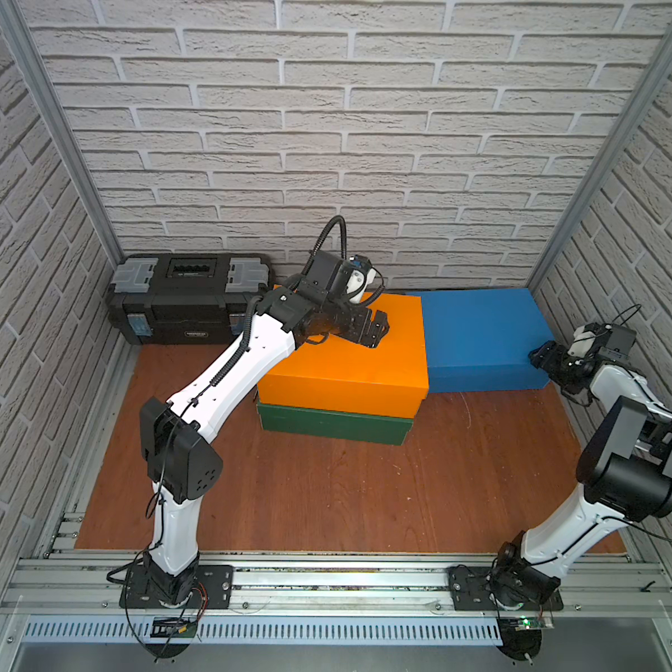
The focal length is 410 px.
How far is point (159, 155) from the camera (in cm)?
92.6
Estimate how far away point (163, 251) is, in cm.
112.8
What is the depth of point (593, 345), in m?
0.777
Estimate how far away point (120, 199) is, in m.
1.013
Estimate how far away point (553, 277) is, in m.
1.137
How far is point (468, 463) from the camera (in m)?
0.919
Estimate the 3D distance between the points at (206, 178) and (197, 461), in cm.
73.8
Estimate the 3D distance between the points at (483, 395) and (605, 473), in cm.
52.7
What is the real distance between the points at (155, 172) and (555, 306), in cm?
109.9
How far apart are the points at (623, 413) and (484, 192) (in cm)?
67.5
